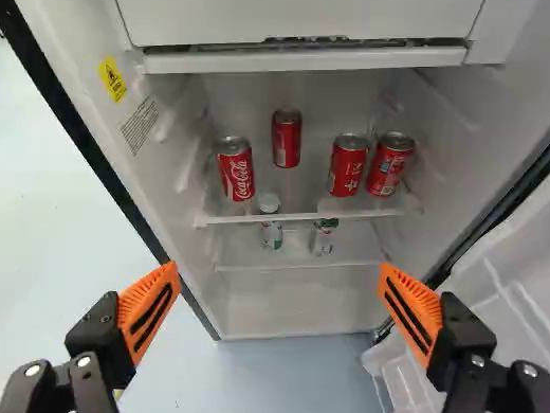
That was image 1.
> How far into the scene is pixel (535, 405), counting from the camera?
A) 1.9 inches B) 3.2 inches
B
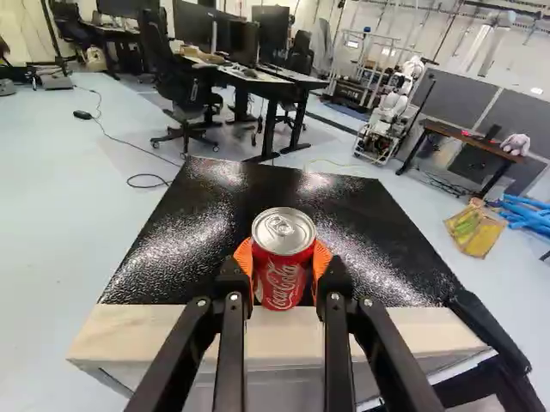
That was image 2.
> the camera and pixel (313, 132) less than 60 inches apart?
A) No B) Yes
A
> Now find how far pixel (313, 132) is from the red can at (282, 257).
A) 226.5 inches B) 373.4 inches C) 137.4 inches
C
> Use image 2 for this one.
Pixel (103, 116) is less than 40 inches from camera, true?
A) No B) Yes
A
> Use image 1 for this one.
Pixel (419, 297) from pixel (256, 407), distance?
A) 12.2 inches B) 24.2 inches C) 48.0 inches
B
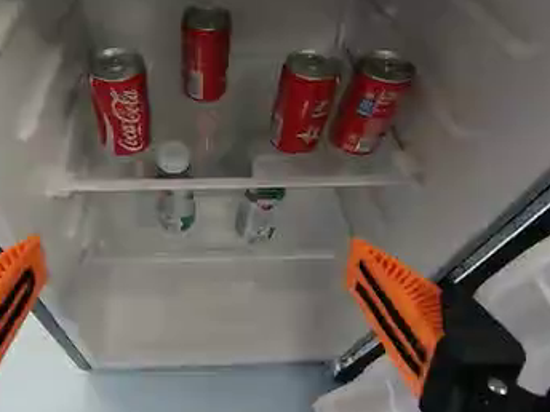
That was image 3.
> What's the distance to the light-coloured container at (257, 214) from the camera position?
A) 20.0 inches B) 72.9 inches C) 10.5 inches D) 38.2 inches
A
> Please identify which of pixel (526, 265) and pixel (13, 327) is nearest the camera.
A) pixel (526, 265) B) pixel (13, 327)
B
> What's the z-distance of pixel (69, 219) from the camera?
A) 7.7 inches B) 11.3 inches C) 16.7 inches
C
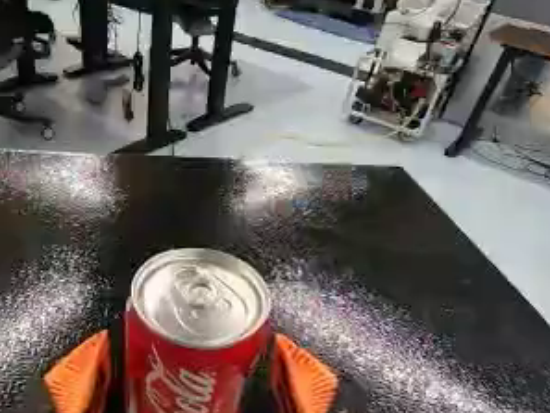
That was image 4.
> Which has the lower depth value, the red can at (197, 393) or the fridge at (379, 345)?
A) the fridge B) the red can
B
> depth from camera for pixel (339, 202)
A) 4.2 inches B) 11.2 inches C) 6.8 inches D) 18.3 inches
D
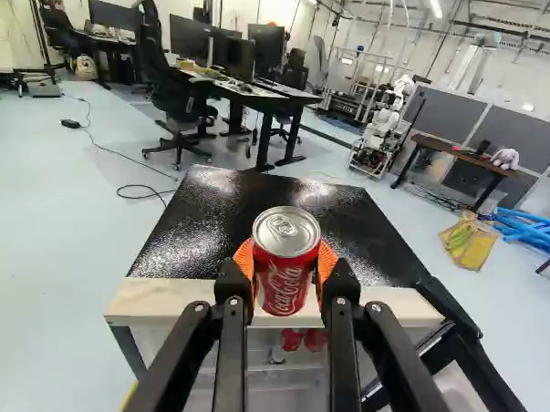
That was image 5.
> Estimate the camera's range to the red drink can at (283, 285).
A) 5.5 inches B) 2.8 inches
A
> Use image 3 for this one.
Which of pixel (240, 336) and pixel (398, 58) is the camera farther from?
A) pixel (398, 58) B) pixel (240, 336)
B
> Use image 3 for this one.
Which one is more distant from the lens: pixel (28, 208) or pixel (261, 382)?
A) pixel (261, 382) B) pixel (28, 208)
A
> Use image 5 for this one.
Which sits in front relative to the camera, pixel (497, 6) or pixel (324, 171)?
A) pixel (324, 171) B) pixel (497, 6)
A
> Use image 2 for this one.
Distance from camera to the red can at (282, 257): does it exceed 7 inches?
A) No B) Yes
A
